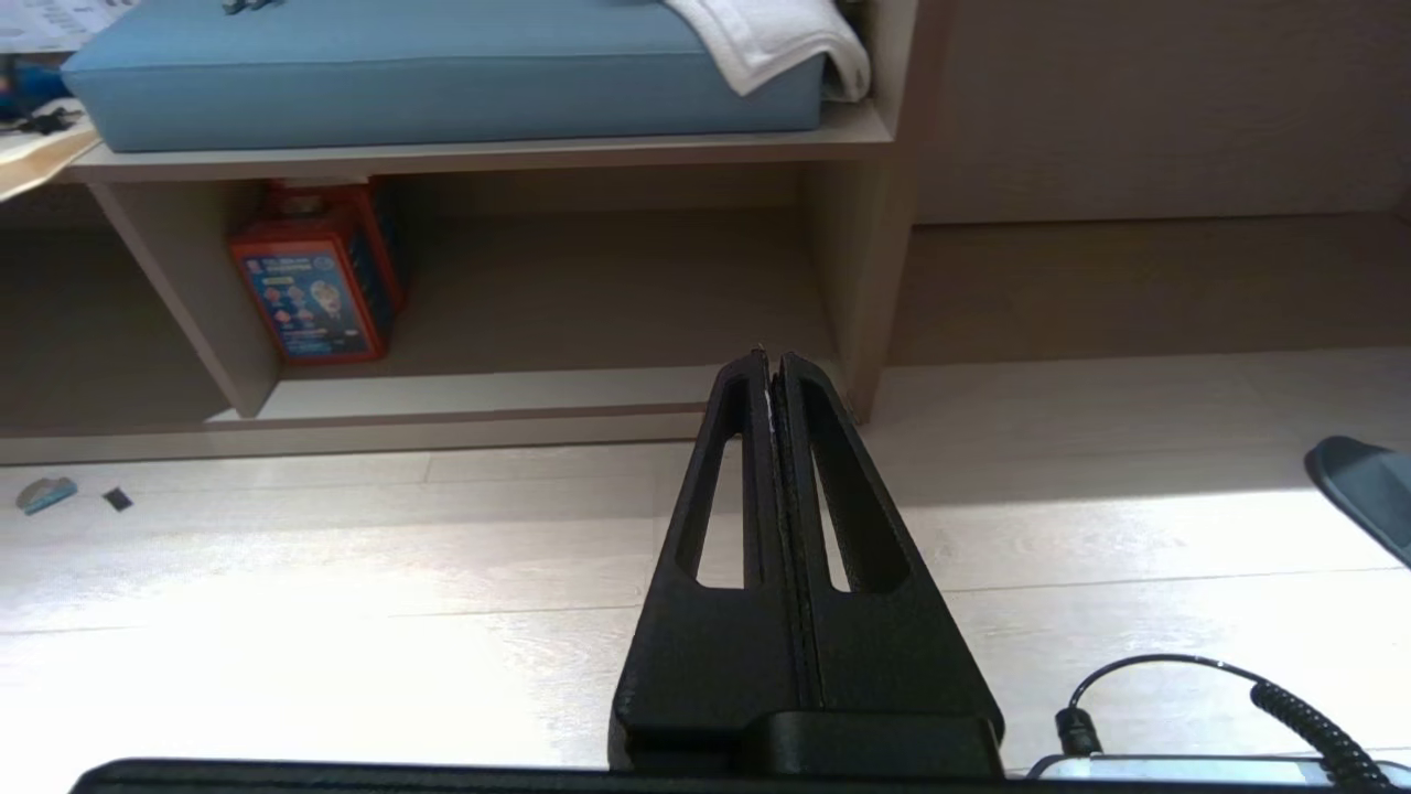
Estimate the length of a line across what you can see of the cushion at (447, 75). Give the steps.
Physical size ≈ 69.8 cm
Endpoints: (64, 75), (821, 75)
Size in the image = 821 − 64 = 757 px
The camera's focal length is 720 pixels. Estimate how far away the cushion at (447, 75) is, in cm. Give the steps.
Distance = focal length × physical size / size in the image = 720 × 69.8 / 757 = 66.4 cm
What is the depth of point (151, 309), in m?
1.081
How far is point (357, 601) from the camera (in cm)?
82.2
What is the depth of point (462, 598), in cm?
82.7
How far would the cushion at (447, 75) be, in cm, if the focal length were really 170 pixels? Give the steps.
Distance = focal length × physical size / size in the image = 170 × 69.8 / 757 = 15.7 cm
